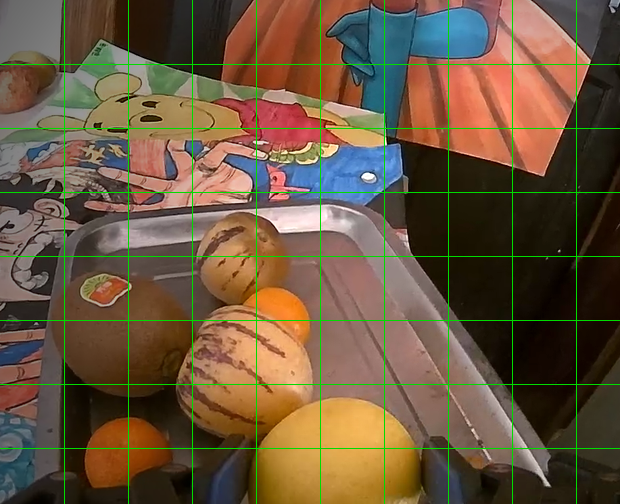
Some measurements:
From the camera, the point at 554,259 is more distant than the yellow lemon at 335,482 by 81 cm.
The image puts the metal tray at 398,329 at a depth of 26 cm.
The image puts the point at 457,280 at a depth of 98 cm.
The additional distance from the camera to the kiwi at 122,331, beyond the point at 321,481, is 6 cm.
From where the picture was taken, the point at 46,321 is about 23 cm away.
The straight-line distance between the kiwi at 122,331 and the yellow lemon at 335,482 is 10 cm.
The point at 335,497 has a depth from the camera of 12 cm.
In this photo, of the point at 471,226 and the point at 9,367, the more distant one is the point at 471,226.
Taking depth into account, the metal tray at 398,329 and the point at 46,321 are 18 cm apart.
